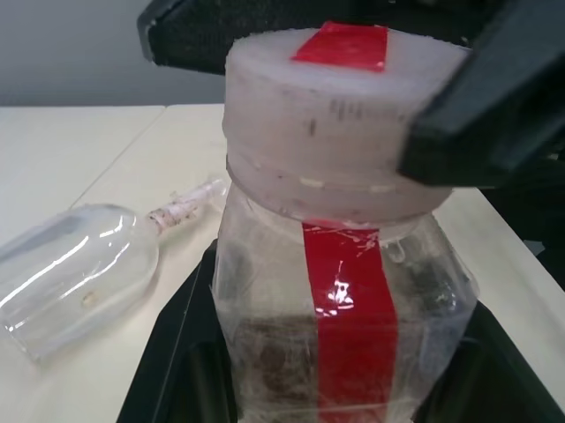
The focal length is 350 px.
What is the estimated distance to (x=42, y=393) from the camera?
0.632 ft

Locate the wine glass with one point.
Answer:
(75,265)

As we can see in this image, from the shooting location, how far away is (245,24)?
6.6cm

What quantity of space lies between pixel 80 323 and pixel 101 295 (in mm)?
20

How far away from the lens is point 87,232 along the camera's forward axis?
21.6 centimetres

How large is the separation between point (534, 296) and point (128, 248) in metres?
0.289

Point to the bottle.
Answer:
(344,292)

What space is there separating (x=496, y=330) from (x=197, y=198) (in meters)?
0.248

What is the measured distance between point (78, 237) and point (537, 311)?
1.021 ft

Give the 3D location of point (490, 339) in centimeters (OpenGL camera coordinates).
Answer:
(3.6, -2.2, -5.9)

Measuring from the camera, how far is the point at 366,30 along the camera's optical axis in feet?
0.203

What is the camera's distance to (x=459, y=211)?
0.342m

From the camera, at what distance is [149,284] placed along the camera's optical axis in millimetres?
250

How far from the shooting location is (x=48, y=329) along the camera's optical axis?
201mm

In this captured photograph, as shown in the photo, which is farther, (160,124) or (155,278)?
(160,124)

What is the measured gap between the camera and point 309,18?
0.220 feet

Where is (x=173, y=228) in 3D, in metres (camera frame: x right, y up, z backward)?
(-0.091, -0.014, -0.296)

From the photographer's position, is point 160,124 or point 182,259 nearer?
point 182,259

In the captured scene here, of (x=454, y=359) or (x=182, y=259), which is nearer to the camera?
(x=454, y=359)
